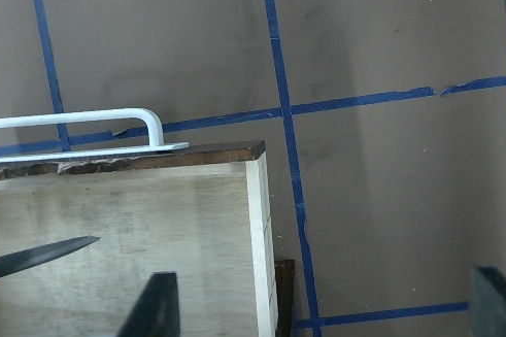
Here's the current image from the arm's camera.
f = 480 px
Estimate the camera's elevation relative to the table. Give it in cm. ~49.8 cm
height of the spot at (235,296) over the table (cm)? ~13.4 cm
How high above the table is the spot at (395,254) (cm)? ~0.0 cm
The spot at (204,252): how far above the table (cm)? ~13.0 cm
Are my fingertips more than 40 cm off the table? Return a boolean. False
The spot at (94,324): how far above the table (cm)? ~13.1 cm
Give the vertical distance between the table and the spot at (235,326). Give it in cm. ~13.5 cm
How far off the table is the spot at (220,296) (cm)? ~13.3 cm
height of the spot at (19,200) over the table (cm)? ~12.3 cm
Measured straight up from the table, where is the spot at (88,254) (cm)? ~12.8 cm
